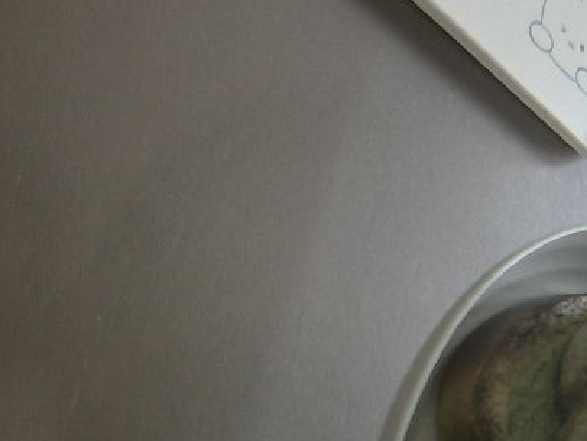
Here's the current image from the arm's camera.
[INFO] estimated depth of point (560,122): 313 mm
[INFO] line length point (243,391) to point (2,268): 86 mm
[INFO] point (571,265) depth value: 209 mm
[INFO] point (554,243) observed depth: 201 mm
